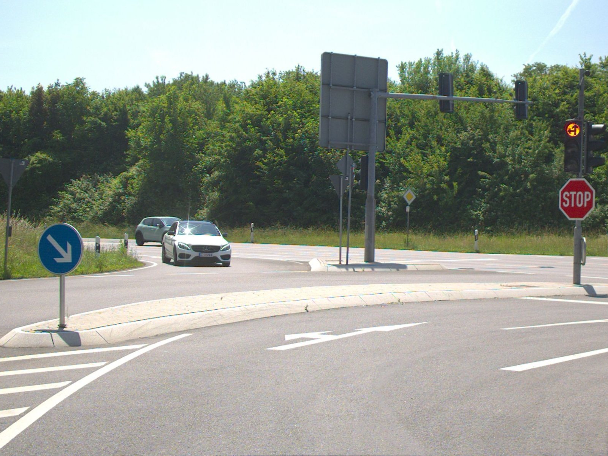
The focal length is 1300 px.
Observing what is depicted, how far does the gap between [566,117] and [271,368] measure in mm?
67361

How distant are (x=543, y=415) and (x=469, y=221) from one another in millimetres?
64859

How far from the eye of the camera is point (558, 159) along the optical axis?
251 ft

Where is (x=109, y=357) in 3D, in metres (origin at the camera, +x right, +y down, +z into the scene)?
(-2.01, 1.33, 13.53)

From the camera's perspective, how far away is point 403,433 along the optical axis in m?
8.94

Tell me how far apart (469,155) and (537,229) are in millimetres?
7190

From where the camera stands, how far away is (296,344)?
15.2 meters

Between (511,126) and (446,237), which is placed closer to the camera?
(446,237)

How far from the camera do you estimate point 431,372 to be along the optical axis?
12482 mm

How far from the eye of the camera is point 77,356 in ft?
44.7

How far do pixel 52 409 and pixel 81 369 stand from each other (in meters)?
2.64

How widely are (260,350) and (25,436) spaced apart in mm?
5937

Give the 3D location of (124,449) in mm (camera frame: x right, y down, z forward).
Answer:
(-1129, 1385, 8215)

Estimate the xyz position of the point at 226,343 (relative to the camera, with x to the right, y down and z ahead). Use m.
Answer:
(-0.90, 1.34, 15.18)

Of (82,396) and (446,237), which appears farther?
(446,237)

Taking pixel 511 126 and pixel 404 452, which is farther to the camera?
pixel 511 126

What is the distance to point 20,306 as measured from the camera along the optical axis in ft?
68.3

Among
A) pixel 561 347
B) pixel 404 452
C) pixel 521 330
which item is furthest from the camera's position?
pixel 521 330

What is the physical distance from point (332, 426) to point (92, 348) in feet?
19.4

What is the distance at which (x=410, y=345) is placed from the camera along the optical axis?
15151mm

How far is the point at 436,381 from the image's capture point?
1164 cm

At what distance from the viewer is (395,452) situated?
8152 millimetres

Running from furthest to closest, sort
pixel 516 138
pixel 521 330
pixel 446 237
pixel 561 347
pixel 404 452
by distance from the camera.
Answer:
pixel 516 138, pixel 446 237, pixel 521 330, pixel 561 347, pixel 404 452
